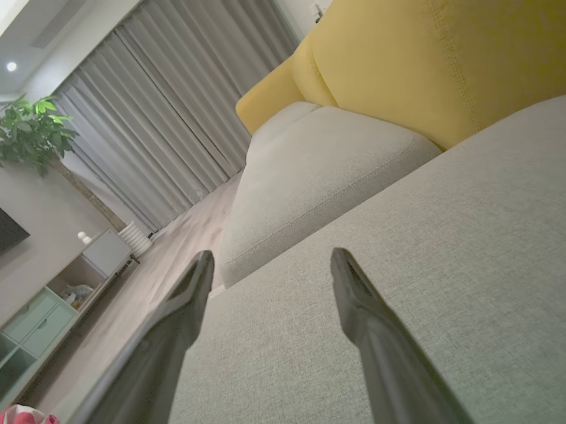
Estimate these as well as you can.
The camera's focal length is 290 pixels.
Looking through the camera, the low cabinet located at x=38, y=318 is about 1.80 m away.
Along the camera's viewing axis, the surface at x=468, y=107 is 0.51 m out.
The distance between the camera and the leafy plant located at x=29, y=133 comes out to 2.63 m.
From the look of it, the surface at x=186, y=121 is 3.49 m from the camera.
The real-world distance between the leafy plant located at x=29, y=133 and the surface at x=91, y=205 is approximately 0.94 m.
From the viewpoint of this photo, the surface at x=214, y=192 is 3.68 m away.
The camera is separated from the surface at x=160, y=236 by 3.46 m.
